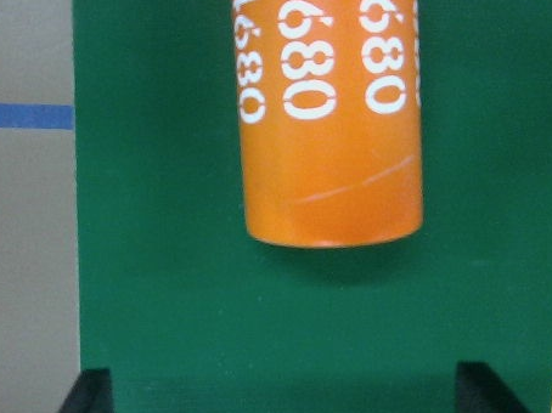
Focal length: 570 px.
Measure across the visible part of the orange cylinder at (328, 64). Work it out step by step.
True size: about 4.4 cm
Endpoints: (236, 68), (418, 61)
Size in the image = sqrt((418 - 236)^2 + (68 - 61)^2) = 182 px
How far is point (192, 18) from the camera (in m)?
0.160
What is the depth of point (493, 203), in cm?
16.9
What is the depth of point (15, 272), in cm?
24.0
